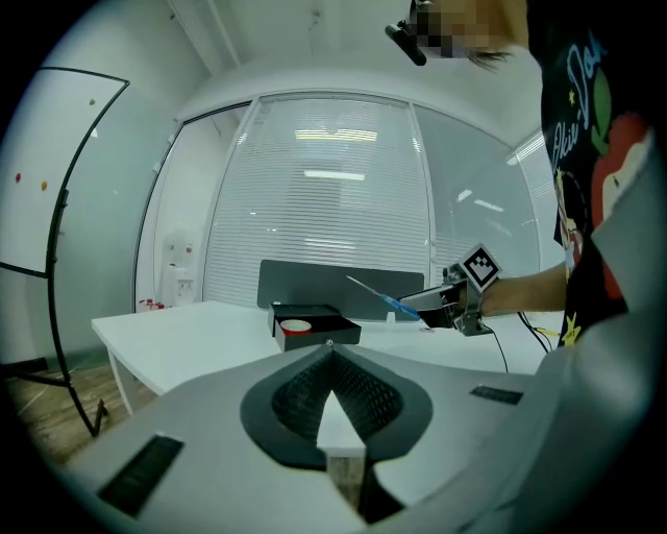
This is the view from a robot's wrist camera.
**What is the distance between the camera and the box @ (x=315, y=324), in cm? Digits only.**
50.7

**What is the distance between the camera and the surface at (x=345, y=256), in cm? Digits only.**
75.4

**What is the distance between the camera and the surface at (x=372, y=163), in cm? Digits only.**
81.0

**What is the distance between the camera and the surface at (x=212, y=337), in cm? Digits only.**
34.6

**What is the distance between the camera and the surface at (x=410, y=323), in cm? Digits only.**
68.5

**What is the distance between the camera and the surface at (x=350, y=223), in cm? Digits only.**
77.1

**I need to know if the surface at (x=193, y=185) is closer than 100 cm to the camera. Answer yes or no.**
no

